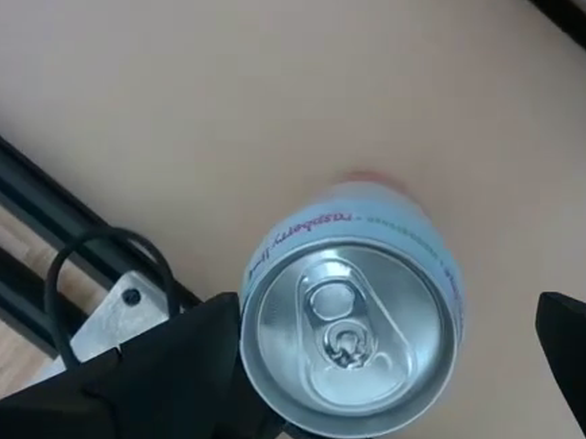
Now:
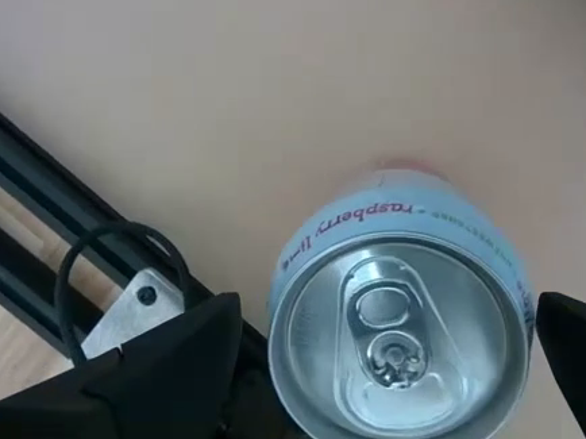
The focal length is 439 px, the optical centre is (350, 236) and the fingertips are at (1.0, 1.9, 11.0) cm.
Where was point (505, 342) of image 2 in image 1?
[440, 328]
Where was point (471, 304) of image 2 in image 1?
[410, 297]
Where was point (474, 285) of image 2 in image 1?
[413, 279]
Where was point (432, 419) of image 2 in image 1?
[383, 394]
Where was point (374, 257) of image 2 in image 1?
[325, 259]
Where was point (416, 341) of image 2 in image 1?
[365, 327]
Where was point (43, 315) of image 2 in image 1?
[31, 318]
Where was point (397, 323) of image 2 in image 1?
[344, 314]
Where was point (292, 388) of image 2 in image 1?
[263, 374]
